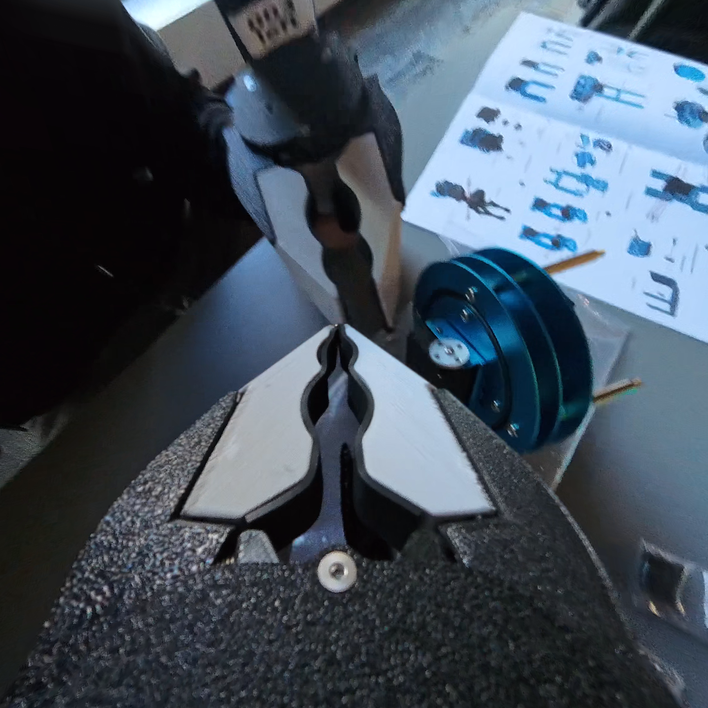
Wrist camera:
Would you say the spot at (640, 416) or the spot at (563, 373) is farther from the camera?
Of the pair the spot at (640, 416) and the spot at (563, 373), the one farther out is the spot at (640, 416).
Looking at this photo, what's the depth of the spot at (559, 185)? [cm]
Looking through the camera, the spot at (559, 185) is about 34.5 centimetres away.
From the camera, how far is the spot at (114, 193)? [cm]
The distance from the camera to the spot at (114, 193) is 30.3 centimetres.
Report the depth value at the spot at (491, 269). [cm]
The spot at (491, 269) is at a depth of 16.3 centimetres.
